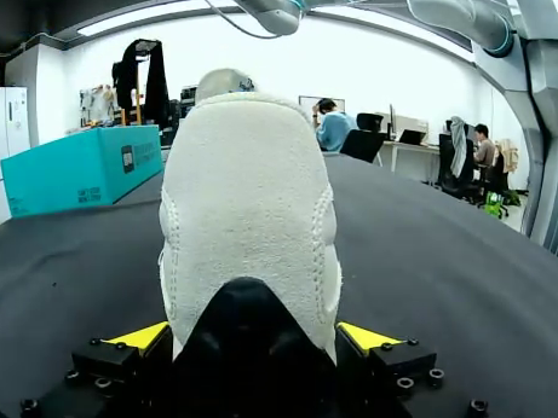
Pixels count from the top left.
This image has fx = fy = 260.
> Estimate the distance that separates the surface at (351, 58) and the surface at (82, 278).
371.4 centimeters
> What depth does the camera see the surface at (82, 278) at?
17.1 centimeters
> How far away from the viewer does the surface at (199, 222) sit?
7.2 centimeters
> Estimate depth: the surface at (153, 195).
43.0 centimeters
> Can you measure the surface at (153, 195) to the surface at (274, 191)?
42.7 centimeters
